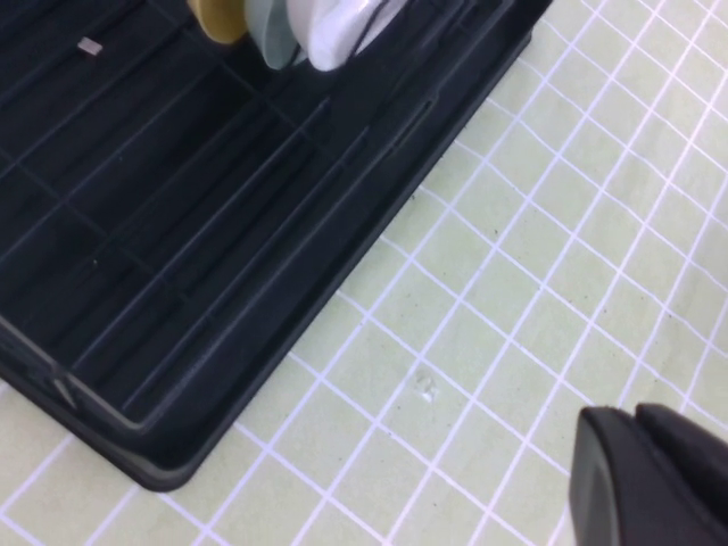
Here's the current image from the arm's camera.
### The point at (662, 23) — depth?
approx. 57.4 cm

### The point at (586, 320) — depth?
approx. 44.9 cm

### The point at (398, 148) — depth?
approx. 41.9 cm

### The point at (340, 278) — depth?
approx. 39.5 cm

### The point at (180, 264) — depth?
approx. 35.7 cm

